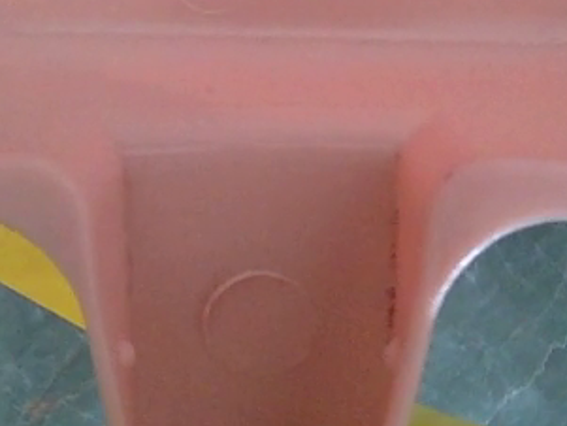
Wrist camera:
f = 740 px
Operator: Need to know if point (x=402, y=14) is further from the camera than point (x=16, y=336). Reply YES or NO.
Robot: NO
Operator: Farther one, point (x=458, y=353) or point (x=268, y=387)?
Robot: point (x=458, y=353)
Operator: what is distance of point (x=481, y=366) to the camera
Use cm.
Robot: 38.0 cm
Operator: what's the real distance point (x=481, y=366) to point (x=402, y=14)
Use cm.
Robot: 32.8 cm
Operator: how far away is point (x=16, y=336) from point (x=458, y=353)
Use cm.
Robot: 21.1 cm
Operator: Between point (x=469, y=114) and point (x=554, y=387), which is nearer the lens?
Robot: point (x=469, y=114)
